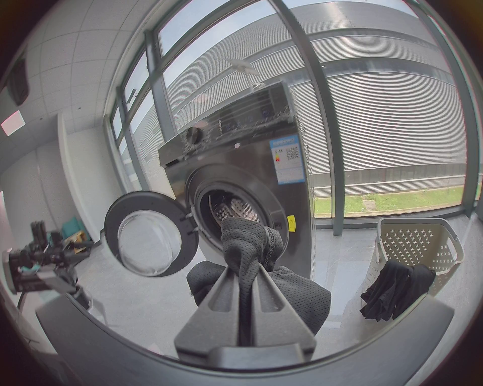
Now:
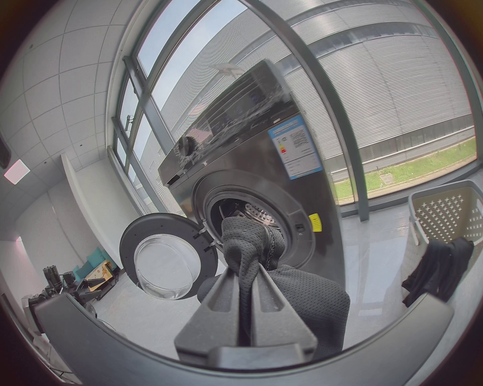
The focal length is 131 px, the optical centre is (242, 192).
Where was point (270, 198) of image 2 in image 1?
[258, 196]
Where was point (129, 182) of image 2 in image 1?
[118, 155]
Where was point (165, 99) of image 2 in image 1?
[173, 79]
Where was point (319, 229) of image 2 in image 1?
[293, 229]
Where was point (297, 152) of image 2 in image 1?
[289, 163]
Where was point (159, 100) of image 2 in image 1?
[168, 80]
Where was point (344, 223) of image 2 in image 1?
[317, 234]
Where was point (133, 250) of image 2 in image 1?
[119, 222]
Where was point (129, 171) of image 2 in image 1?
[120, 144]
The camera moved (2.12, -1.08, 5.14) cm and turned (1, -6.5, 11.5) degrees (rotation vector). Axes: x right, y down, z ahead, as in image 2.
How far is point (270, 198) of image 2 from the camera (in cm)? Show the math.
Same point in image 1: (258, 196)
Lens distortion: small
Without the rotation = (258, 196) rotated by (-1, 6.5, -11.5) degrees = (274, 194)
Parallax in x = 274 - 270 = 4 px, too small to triangulate
Depth ≈ 31.8 cm
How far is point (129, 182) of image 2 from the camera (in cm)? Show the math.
Same point in image 1: (118, 155)
Lens distortion: too large to triangulate
Depth ≈ 282.3 cm
